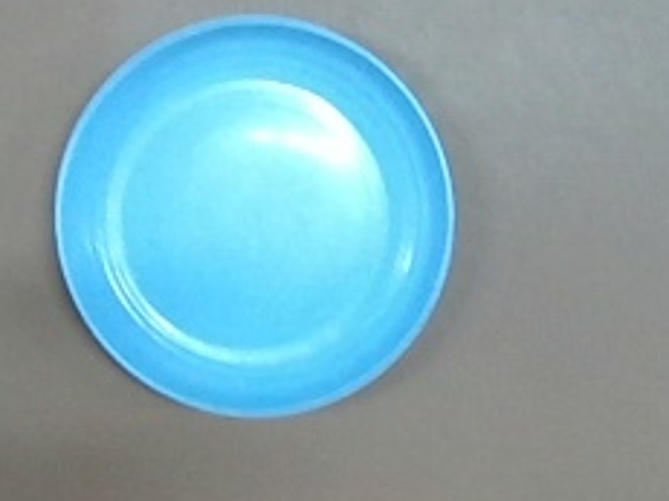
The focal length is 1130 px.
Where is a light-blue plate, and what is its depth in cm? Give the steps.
Pixel: (256, 186)
Opposite edges: (56, 217), (453, 217)
Span in pixels = 453 - 56 = 397 px
Real span ~ 19.9 cm
Depth = focal length * real span / span in pixels = 1130 * 19.9 / 397 = 56.6 cm
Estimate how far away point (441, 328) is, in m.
0.59
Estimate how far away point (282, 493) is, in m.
0.61
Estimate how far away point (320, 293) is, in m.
0.58
